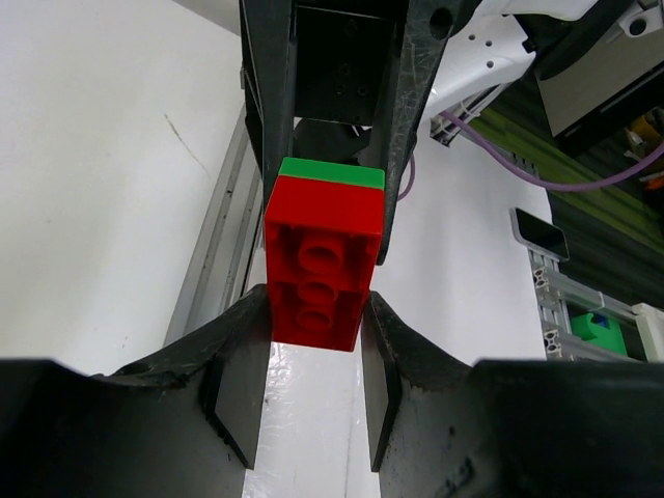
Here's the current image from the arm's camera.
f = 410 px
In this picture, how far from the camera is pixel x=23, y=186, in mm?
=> approximately 391 mm
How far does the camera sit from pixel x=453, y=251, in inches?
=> approximately 26.2 in
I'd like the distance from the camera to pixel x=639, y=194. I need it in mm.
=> approximately 3620 mm
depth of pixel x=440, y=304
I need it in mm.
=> approximately 599 mm
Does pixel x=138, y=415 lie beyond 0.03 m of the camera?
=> yes
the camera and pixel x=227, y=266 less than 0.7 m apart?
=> yes
